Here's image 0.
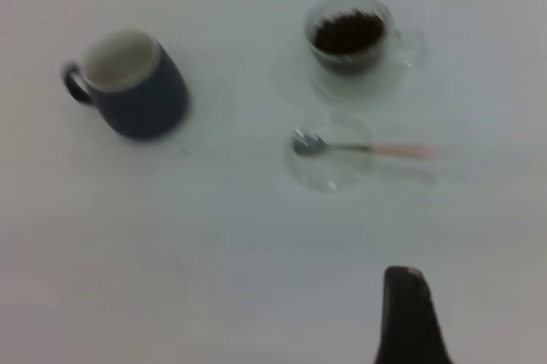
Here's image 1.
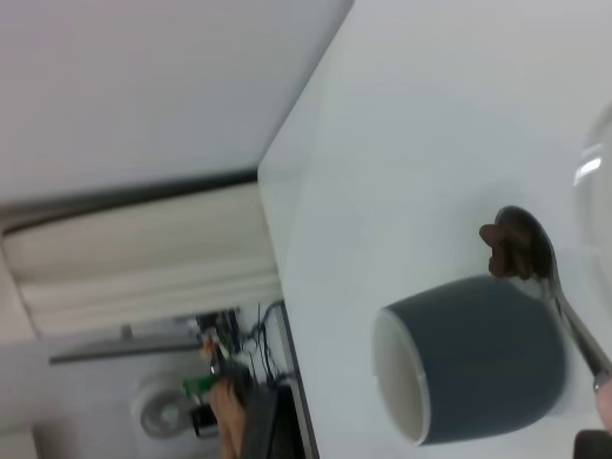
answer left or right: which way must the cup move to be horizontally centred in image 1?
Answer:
left
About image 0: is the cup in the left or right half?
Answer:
left
